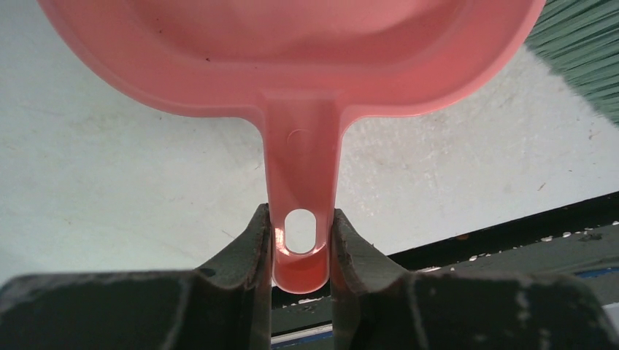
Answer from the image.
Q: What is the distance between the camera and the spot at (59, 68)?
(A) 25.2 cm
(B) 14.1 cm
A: (B)
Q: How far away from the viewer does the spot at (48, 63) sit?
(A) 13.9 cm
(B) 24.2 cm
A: (A)
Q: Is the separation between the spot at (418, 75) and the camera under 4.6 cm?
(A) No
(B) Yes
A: (A)
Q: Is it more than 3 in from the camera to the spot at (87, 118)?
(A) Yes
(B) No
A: (A)
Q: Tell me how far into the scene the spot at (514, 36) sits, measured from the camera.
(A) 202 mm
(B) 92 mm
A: (B)
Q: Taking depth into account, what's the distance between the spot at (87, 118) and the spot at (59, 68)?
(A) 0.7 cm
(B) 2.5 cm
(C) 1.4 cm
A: (B)
